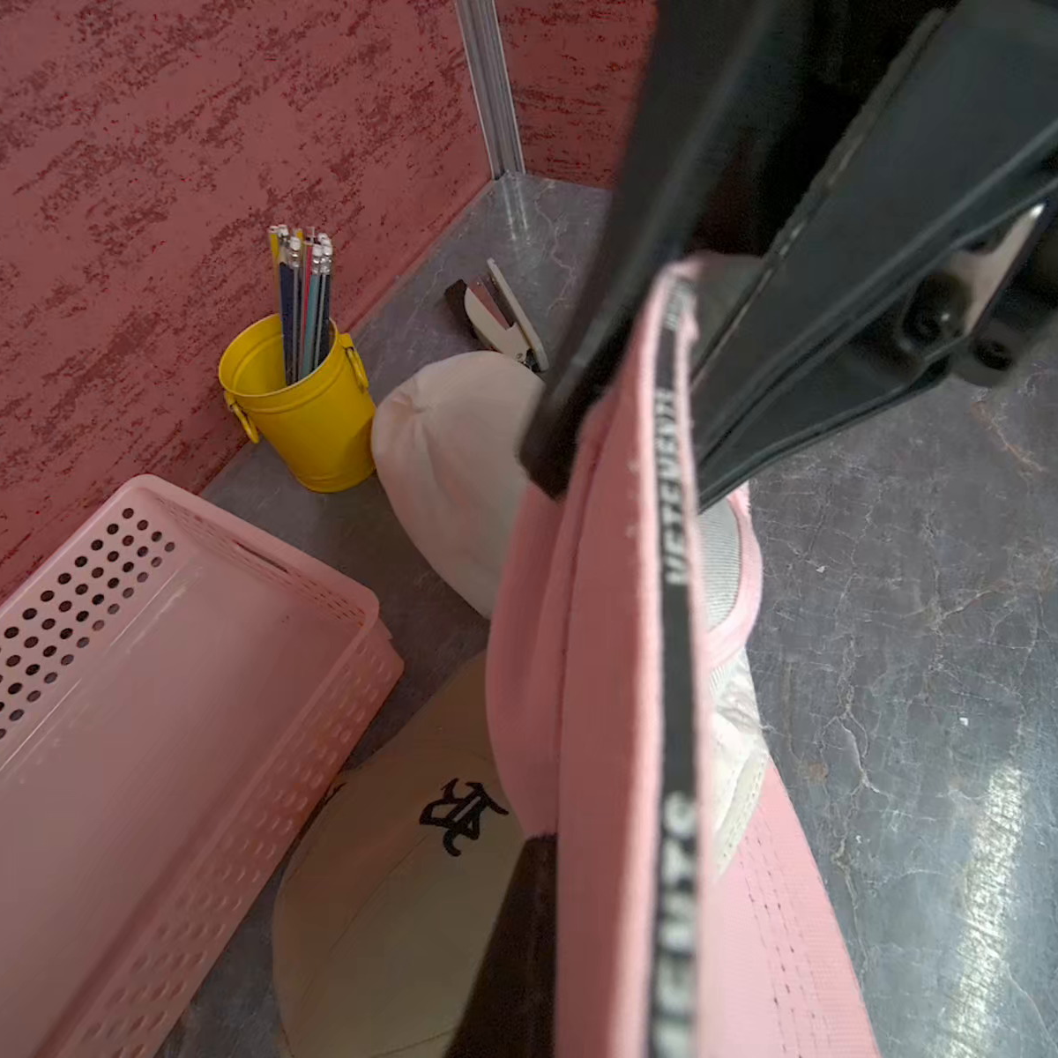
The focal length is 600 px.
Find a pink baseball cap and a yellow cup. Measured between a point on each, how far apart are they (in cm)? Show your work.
Pink baseball cap: at (667, 953), depth ≈ 4.3 cm
Yellow cup: at (309, 416), depth ≈ 47.0 cm
Offset in the image plane ≈ 24.3 cm
Depth offset = 47.0 − 4.3 = 42.7 cm
Total distance = √(offset in the image plane² + depth offset²) = √(24.3² + 42.7²) = 49.1 cm
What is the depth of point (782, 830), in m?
0.174
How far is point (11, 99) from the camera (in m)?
0.381
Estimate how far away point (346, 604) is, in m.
0.400
